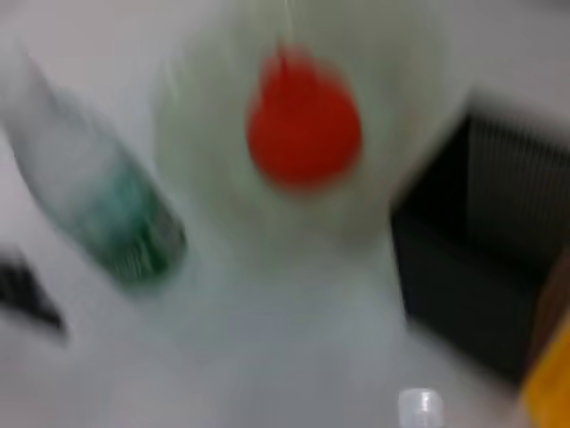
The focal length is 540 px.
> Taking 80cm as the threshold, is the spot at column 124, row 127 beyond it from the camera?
No
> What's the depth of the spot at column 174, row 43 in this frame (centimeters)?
Around 62.4cm.
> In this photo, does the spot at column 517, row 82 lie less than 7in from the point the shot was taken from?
No
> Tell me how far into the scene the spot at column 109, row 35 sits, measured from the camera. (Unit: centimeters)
The camera is 67.2cm from the spot at column 109, row 35.
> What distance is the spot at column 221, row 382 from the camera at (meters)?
I'd estimate 0.361m.
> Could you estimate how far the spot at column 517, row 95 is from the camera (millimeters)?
The camera is 440mm from the spot at column 517, row 95.
